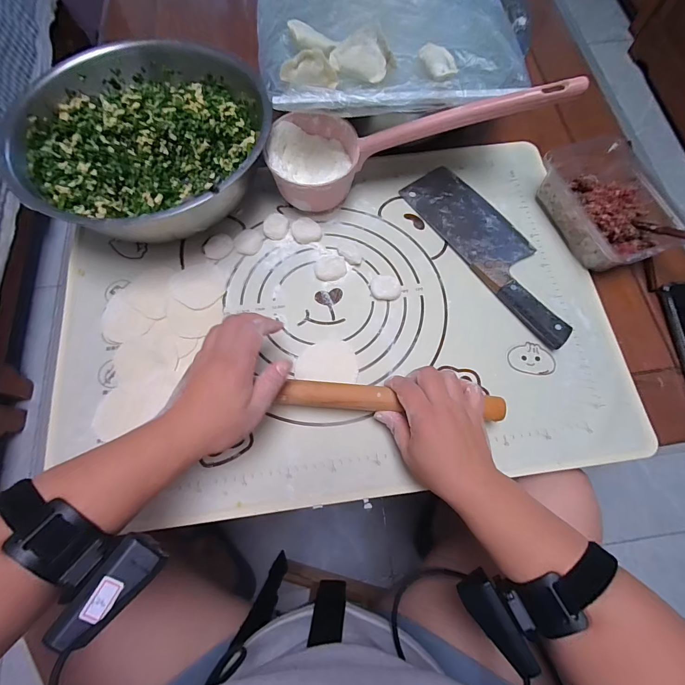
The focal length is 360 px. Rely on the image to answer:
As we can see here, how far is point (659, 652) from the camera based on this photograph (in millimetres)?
233

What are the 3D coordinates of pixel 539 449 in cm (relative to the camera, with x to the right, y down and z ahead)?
(21.4, 11.6, 39.2)

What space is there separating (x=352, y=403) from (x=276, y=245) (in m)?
0.24

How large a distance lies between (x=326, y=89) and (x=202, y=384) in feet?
1.12

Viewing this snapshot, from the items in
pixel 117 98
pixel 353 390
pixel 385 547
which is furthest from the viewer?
pixel 385 547

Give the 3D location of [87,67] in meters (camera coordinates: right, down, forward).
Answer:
(-0.333, -0.358, 0.470)

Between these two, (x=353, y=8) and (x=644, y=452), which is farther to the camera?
(x=353, y=8)

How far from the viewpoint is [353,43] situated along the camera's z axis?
39.6 cm

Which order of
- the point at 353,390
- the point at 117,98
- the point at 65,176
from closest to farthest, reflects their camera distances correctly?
the point at 353,390, the point at 65,176, the point at 117,98

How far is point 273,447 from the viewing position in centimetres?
39.2

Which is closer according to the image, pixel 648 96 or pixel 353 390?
pixel 353 390

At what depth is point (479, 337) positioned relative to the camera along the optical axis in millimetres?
436

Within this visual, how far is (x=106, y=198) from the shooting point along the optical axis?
45.1 centimetres

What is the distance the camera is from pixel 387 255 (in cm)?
47.6

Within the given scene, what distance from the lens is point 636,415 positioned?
0.40 meters

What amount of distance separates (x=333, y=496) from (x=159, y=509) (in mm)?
176

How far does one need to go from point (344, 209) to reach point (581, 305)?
0.33 metres

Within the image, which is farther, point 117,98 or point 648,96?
point 648,96

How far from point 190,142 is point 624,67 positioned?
1.65m

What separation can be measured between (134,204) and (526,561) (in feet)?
1.90

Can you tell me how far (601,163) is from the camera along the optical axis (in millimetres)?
497

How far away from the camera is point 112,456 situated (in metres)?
0.27

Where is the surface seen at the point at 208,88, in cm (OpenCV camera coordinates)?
(-18.6, -35.2, 50.0)
